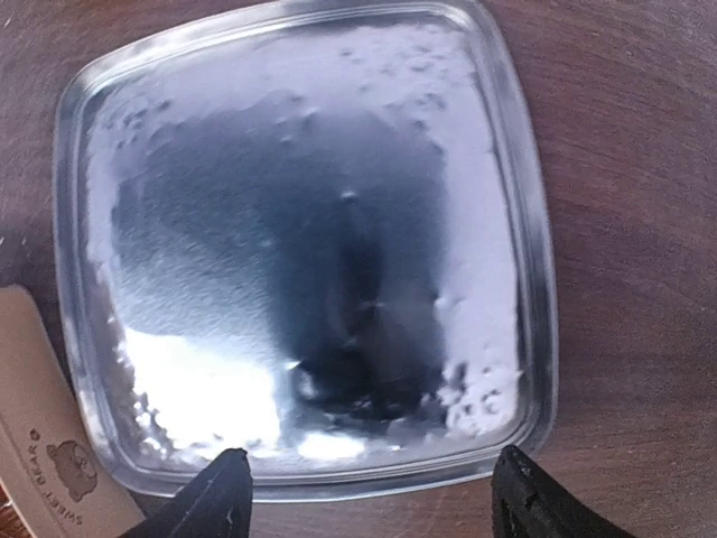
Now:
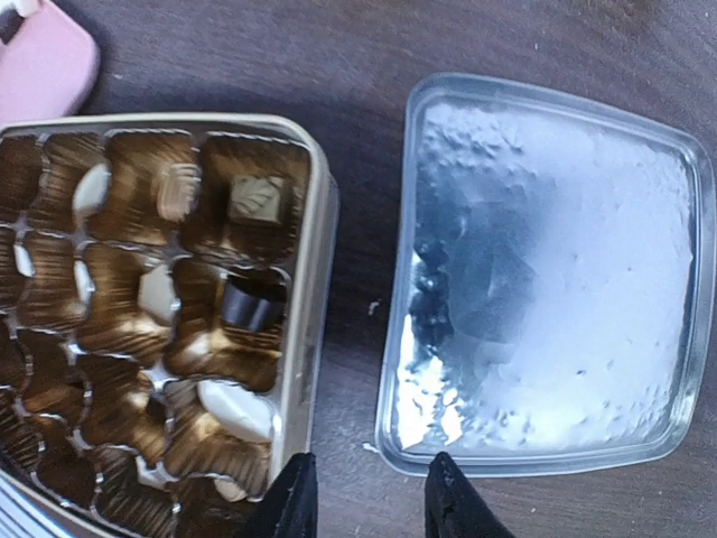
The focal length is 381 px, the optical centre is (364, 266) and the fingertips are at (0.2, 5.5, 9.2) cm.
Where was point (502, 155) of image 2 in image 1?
[147, 118]
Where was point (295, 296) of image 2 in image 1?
out of view
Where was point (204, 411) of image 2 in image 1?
out of view
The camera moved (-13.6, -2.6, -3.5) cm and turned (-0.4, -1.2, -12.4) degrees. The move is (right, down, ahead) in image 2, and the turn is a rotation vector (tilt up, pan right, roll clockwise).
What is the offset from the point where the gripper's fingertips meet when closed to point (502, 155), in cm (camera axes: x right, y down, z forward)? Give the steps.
Match in image 1: (147, 118)
Lens distortion: too large to triangulate
Estimated depth ≈ 16.6 cm
Right of the camera ≈ 6.5 cm
Down from the camera ≈ -5.2 cm
Offset = (right, down, depth) − fingertips = (6.5, -5.2, 16.6) − (0.2, 5.5, 9.2) = (6.3, -10.7, 7.4) cm
If I closed now, would that point be between the fingertips? no
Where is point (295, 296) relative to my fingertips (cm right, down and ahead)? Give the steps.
Match in image 1: out of view, so can't triangulate
Estimated depth ≈ 11.1 cm
Right of the camera = (x − centre x) × depth / focal length = (295 − 364) × 11.1 / 381 = -2.0 cm
Down from the camera = (y − centre y) × depth / focal length = (296 − 266) × 11.1 / 381 = 0.9 cm
Offset = (right, down, depth) − fingertips = (-2.0, 0.9, 11.1) − (0.2, 5.5, 9.2) = (-2.2, -4.6, 1.9) cm
If I closed now, would that point be between the fingertips? no
